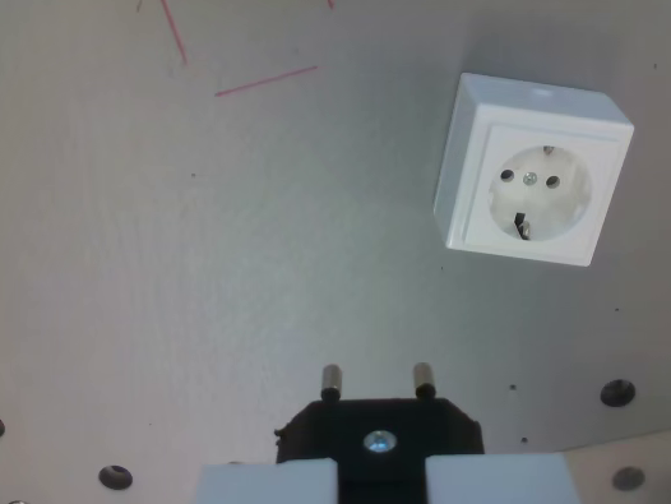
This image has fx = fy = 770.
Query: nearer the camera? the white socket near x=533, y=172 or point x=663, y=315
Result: white socket near x=533, y=172
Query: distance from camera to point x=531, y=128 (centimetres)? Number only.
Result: 28.8
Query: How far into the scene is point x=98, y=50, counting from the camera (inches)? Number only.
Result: 13.0
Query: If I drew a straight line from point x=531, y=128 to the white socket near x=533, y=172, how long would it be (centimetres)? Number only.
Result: 2.9
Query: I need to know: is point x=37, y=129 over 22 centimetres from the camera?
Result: yes
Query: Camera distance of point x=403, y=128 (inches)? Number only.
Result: 13.4
